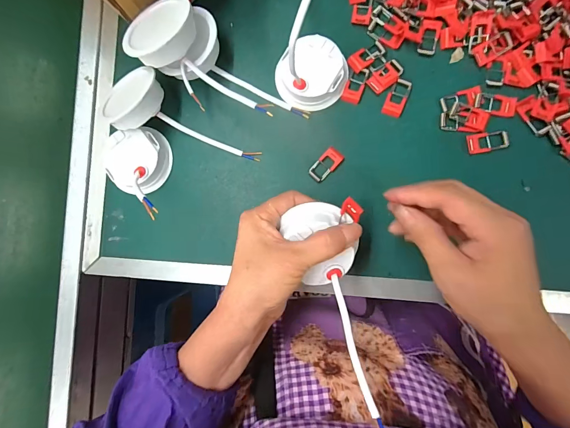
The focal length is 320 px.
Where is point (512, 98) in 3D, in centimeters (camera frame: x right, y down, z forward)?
(21.4, -10.9, 31.3)

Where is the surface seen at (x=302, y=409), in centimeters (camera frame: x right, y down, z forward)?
(1.4, 16.7, 27.5)

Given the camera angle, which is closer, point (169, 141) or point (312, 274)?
point (312, 274)

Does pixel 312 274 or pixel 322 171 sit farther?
pixel 322 171

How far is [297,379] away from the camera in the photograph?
0.30 metres

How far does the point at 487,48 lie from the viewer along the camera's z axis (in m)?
0.31

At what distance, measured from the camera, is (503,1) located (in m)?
0.31

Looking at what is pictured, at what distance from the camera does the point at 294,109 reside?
327 millimetres

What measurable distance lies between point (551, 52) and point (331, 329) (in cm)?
33.9

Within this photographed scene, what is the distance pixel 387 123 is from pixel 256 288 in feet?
0.69

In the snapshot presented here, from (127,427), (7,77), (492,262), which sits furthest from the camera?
(7,77)

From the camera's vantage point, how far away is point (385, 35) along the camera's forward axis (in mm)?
324

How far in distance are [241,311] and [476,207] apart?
0.17 meters

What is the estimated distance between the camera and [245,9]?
1.122ft

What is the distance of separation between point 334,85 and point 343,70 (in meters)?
0.02

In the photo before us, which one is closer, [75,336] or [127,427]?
[127,427]

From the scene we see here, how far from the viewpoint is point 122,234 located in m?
0.34

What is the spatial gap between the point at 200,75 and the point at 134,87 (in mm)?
71

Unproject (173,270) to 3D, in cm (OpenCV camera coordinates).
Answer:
(-12.5, 6.3, 35.2)

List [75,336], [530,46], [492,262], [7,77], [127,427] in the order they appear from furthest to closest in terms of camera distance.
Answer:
[7,77] > [75,336] > [530,46] > [127,427] > [492,262]

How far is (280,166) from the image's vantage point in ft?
1.09

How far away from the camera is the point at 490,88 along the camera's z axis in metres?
0.32

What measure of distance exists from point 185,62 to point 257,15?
0.11 metres
